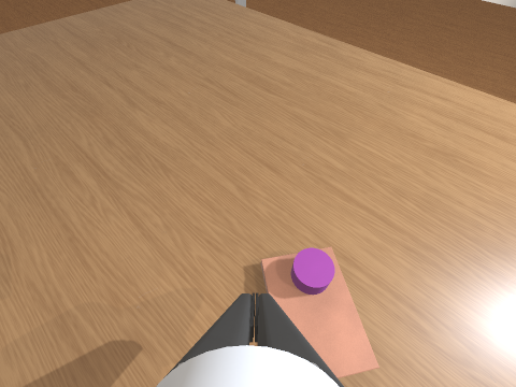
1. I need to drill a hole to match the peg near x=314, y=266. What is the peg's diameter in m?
0.032 meters
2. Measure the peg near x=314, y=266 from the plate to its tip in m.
0.017 meters
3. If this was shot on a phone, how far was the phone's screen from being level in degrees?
38 deg
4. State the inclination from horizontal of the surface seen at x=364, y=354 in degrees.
0 deg
